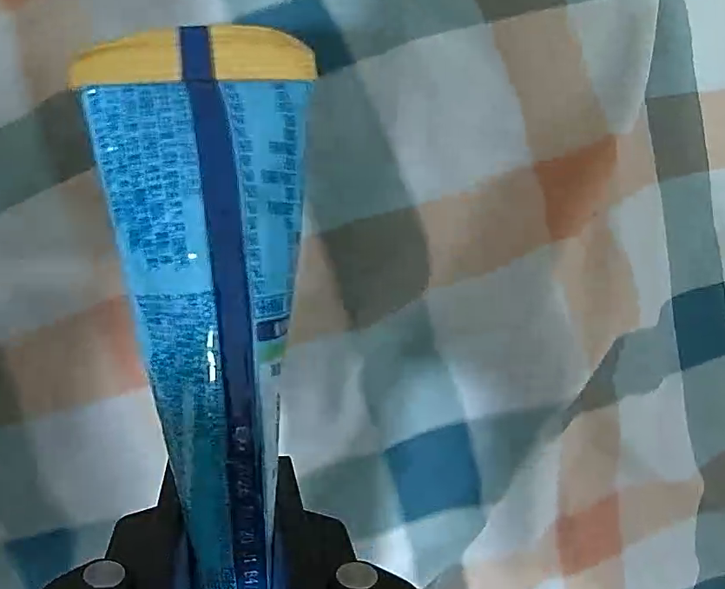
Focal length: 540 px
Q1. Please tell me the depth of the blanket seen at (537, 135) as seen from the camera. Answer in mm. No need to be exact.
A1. About 152 millimeters from the camera.

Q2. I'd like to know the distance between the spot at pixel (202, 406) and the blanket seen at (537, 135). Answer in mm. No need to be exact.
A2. Close to 127 millimeters.

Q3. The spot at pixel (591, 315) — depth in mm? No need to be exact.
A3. Depth: 165 millimeters.

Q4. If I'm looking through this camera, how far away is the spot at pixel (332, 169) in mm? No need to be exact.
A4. Approximately 153 millimeters.

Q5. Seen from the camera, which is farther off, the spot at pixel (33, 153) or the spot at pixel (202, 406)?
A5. The spot at pixel (33, 153) sits farther back.

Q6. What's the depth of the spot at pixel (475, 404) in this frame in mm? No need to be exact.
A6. Looks like 163 millimeters.

